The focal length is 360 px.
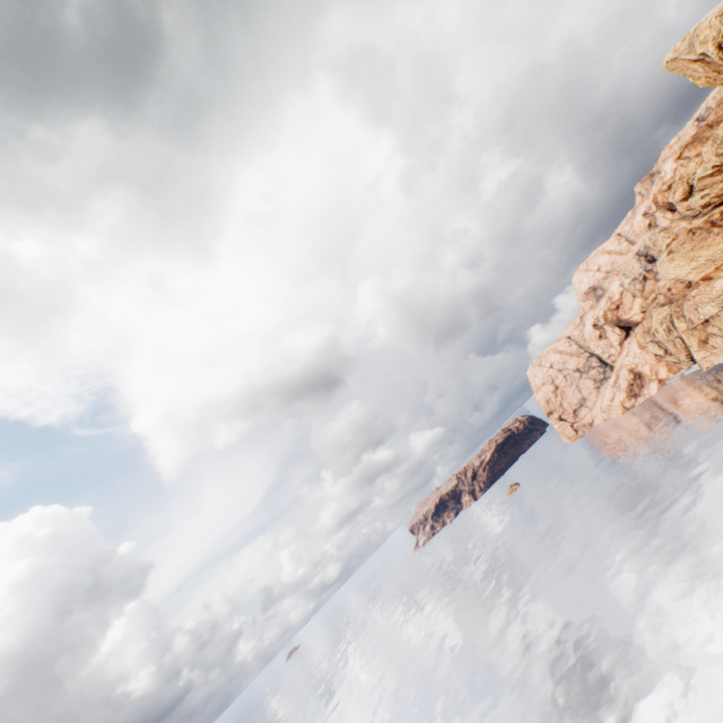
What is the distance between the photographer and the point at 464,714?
5316 cm

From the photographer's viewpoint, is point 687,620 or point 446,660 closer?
point 687,620

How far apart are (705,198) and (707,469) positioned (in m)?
55.8

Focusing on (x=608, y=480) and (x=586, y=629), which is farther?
(x=608, y=480)

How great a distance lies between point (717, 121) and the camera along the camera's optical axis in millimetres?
71438

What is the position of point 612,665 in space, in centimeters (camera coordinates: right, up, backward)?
(2746, -3327, -3950)

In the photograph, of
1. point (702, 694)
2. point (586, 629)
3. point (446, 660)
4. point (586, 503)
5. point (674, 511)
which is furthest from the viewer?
point (586, 503)

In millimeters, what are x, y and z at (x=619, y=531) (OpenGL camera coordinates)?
(42040, -27690, -58875)

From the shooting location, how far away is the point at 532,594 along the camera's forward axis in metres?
64.8

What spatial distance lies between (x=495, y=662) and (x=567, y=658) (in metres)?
16.2

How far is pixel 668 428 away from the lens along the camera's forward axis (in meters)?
74.2

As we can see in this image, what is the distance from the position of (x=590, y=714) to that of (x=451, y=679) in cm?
3453

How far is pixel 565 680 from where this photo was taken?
43.1 meters

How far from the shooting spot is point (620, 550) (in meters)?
54.6

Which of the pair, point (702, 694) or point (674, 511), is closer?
point (702, 694)

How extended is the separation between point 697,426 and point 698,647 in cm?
4621

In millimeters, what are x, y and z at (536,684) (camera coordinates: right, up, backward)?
(22481, -41542, -46562)

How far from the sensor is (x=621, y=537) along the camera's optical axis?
57.1 m

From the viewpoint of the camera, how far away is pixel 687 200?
77062 mm

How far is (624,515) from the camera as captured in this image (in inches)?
2421

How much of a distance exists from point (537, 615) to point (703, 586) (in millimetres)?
27808

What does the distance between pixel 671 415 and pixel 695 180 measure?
157 feet

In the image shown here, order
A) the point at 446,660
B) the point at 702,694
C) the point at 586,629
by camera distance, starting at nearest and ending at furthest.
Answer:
the point at 702,694, the point at 586,629, the point at 446,660
